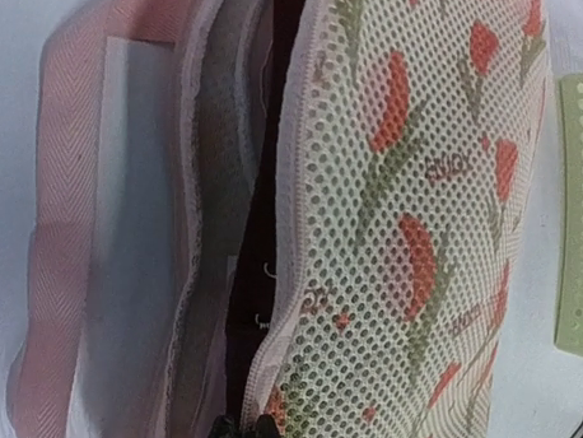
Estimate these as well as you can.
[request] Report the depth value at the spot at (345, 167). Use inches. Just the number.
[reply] 4.4
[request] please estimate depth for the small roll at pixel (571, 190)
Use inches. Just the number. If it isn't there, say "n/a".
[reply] n/a
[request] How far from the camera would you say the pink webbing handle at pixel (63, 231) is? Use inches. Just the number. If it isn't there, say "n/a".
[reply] 4.8
